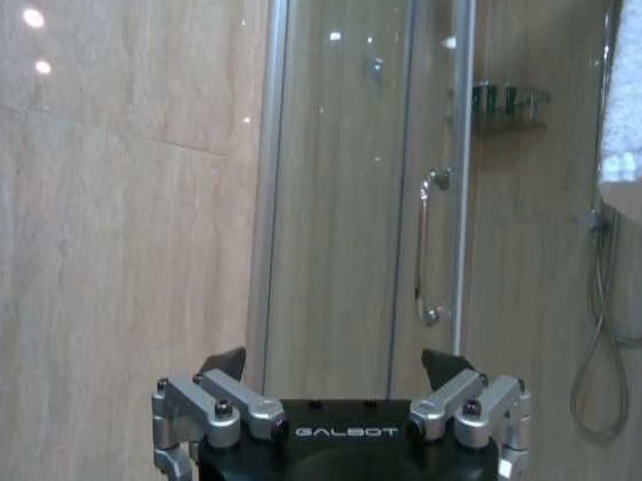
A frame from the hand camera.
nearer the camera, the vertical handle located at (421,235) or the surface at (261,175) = The vertical handle located at (421,235).
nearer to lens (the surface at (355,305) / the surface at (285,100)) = The surface at (355,305).
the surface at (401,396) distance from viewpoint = 51.1 centimeters.
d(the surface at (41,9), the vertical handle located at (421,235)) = 64.3 centimeters.
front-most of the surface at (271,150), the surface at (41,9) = The surface at (41,9).
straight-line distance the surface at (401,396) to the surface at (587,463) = 76.6 centimeters.
